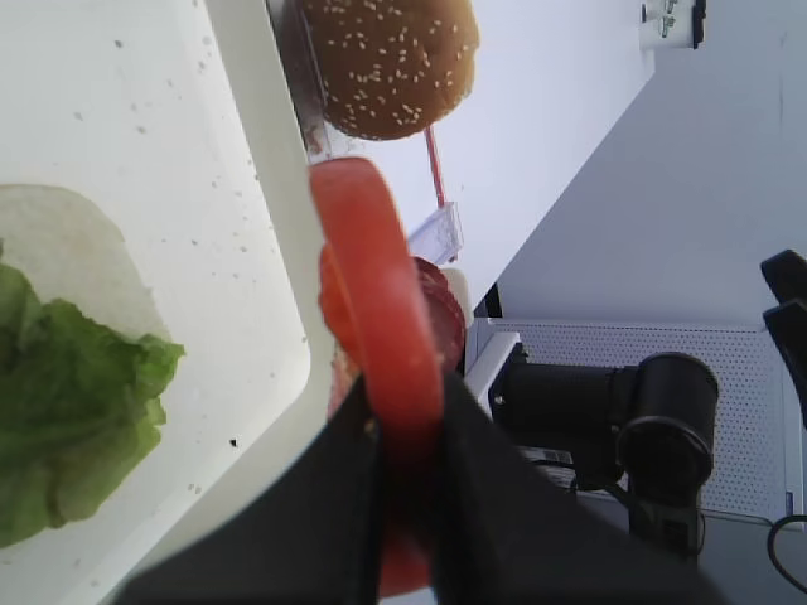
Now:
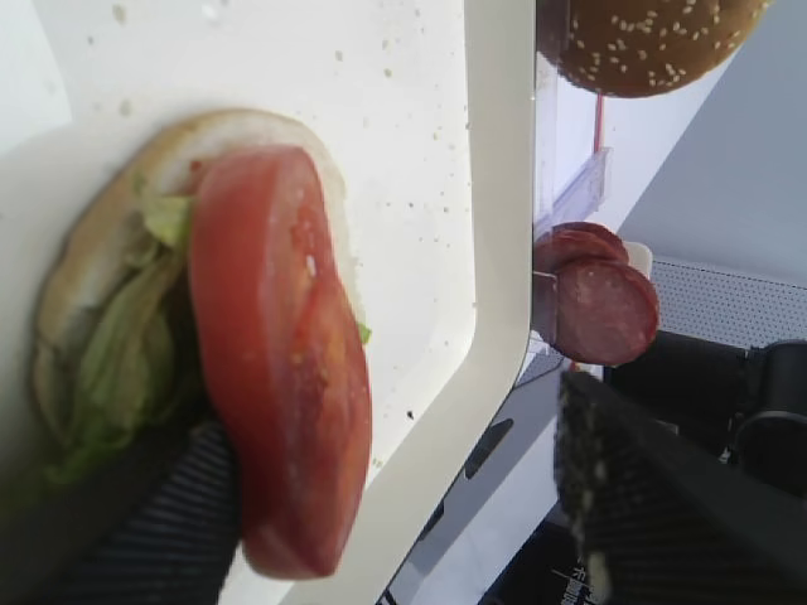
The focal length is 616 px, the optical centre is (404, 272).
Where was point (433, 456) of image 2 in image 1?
[256, 479]
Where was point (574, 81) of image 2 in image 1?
[345, 131]
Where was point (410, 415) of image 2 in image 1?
[233, 443]
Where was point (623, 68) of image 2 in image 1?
[372, 113]
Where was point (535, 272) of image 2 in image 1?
hidden
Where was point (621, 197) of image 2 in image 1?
[490, 248]
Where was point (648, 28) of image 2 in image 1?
[378, 77]
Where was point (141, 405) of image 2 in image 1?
out of view
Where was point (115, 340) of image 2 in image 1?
out of view
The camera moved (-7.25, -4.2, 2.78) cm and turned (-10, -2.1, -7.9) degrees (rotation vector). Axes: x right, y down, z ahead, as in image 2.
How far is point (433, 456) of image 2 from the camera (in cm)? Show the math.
Match in image 1: (256, 479)
Lens distortion: small
Without the rotation = (256, 479) rotated by (10, 2.1, 7.9) degrees = (266, 345)
Parallax in x = 266 - 433 = -167 px
Pixels from centre = 266 - 404 = -138 px
Depth = (focal length * move right - pixels from centre * move ahead) / parallax = (616 * (-7.25) - (-138) * 2.78) / (-167) = (-4466 - (-383.64)) / (-167) = -4082.36 / (-167) = 24.4 cm
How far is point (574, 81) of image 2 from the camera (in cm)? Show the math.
Match in image 1: (345, 131)
Lens distortion: small
Without the rotation = (345, 131) rotated by (10, 2.1, 7.9) degrees = (394, 7)
Parallax in x = 394 - 574 = -180 px
Pixels from centre = 394 - 404 = -10 px
Depth = (focal length * move right - pixels from centre * move ahead) / parallax = (616 * (-7.25) - (-10) * 2.78) / (-180) = (-4466 - (-27.8)) / (-180) = -4438.2 / (-180) = 24.7 cm
